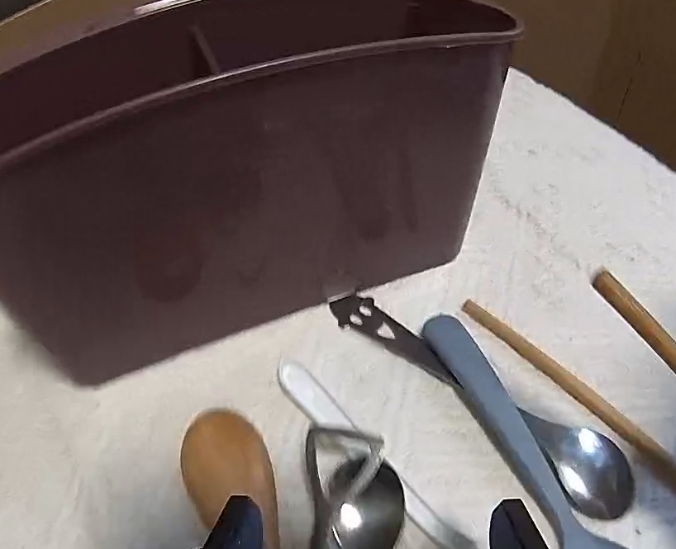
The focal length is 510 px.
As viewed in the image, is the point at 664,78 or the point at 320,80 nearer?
the point at 320,80

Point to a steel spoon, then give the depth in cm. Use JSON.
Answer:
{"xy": [368, 517], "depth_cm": 14.5}

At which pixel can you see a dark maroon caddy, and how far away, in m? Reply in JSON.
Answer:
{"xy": [207, 186], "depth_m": 0.136}

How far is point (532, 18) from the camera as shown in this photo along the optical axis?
551mm

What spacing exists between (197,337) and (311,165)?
7.8cm

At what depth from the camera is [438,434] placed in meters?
0.164

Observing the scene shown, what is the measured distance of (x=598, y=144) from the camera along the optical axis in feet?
0.903

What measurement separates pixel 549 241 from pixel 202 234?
0.154 meters

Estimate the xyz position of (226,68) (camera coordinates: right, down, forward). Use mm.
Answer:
(-44, -82, 184)

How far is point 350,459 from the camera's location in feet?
0.521

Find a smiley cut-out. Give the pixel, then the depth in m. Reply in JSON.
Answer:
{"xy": [364, 314], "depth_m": 0.197}

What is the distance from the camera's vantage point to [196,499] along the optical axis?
14.7 cm

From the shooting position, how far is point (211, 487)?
148mm

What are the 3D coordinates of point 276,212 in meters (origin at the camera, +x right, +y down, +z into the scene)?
(-0.019, -0.019, 0.154)

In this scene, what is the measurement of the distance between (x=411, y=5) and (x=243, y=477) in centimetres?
18.8

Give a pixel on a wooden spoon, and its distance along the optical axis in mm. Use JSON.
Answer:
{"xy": [227, 459], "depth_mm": 154}

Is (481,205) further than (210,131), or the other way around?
(481,205)

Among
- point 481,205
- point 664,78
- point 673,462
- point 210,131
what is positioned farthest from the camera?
point 664,78

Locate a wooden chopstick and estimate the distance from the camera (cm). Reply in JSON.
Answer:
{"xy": [661, 343], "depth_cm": 10.8}

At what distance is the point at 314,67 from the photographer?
12.2 centimetres

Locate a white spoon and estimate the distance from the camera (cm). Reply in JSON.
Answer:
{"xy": [306, 393], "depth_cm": 17.5}

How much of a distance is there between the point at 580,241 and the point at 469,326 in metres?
0.078

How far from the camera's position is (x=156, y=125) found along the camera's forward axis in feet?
0.380
